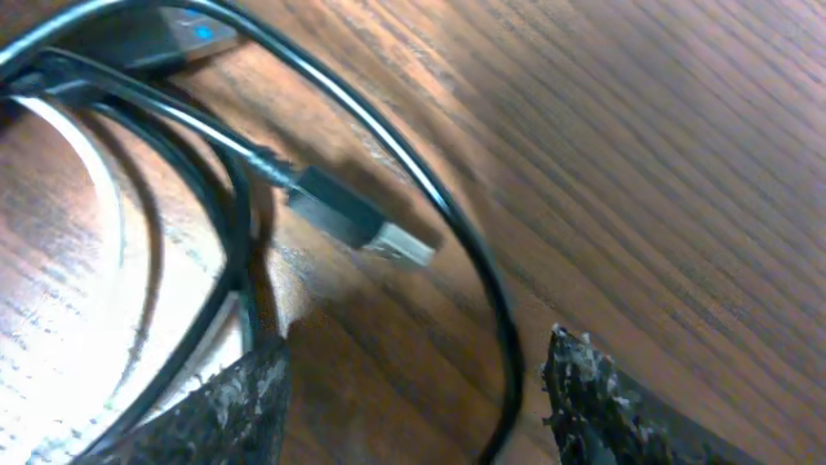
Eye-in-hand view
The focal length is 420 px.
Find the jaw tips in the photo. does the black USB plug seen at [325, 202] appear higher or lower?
higher
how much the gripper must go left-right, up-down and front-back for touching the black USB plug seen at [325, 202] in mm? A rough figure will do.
left: 17, up: 40 and forward: 11
